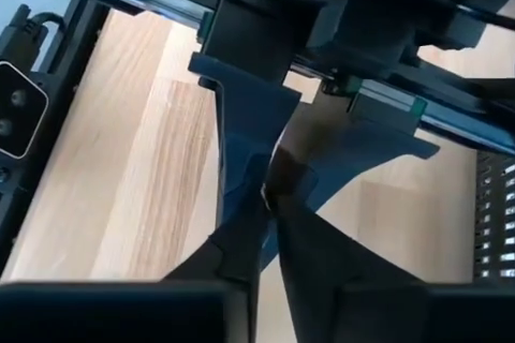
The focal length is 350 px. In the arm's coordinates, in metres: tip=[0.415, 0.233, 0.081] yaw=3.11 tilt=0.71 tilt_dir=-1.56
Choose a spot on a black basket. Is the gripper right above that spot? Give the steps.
Black basket: at (511, 178)
Where the gripper would land: (263, 242)
Offset right in the picture: about 0.111 m
Offset up in the picture: about 0.024 m
Picture right, in the arm's axes = (cos(yaw), sin(yaw)) = (cos(3.11), sin(3.11)) = (-1.000, 0.032)
Picture up, in the arm's axes = (-sin(yaw), cos(yaw)) = (-0.032, -1.000)
Move = offset right * picture right + offset up * picture up = 0.111 * (-1.000, 0.032) + 0.024 * (-0.032, -1.000) = (-0.112, -0.020) m
New position = tip + move = (0.415, 0.233) + (-0.112, -0.020) = (0.303, 0.213) m
Length of the move = sqrt((-0.112)^2 + (-0.020)^2) = 0.114 m
Lined up (within 0.02 m)? 0.114 >= 0.02, so no
